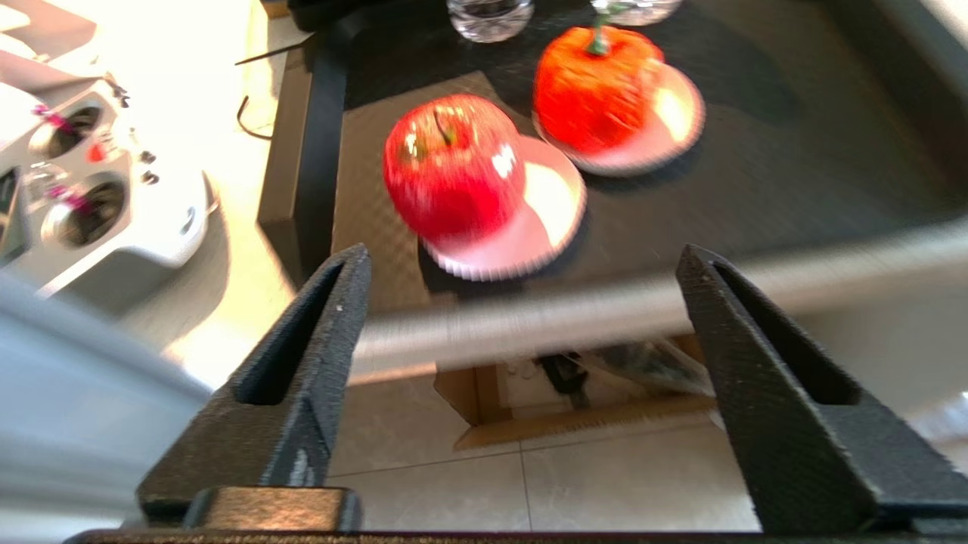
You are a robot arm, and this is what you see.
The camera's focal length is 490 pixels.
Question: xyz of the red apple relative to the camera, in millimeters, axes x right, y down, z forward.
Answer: (-15, -60, 246)

